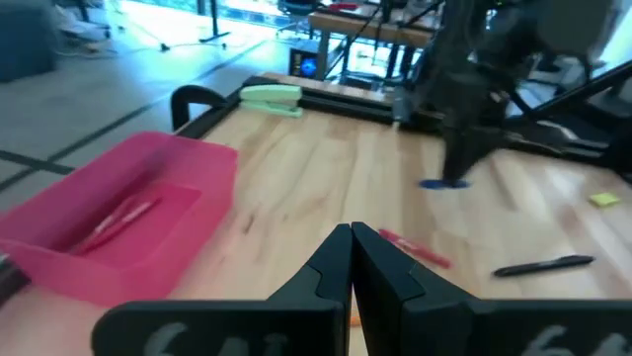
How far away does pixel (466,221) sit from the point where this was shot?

approx. 41.8 centimetres

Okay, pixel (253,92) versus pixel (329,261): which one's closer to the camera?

pixel (329,261)

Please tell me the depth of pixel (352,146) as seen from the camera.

approx. 54.5 centimetres

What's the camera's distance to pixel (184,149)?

approx. 37.6 centimetres

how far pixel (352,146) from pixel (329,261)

approx. 47.9 centimetres

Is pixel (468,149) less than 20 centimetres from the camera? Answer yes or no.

no

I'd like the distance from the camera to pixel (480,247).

approx. 37.8 centimetres

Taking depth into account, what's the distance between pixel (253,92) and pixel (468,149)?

approx. 40.6 centimetres

